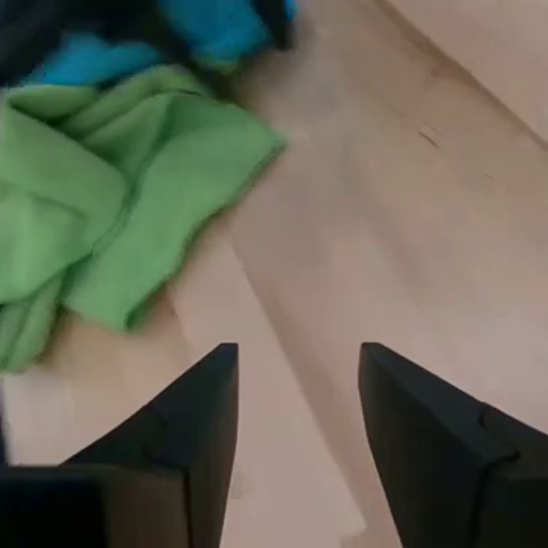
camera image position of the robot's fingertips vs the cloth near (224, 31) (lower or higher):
Lower
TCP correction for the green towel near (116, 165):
Left: 10 cm, then up: 1 cm
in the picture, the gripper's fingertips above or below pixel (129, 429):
Above
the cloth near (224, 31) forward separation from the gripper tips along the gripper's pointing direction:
19 cm
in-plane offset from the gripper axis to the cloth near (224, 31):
Left: 3 cm, then up: 9 cm
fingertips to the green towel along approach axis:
21 cm
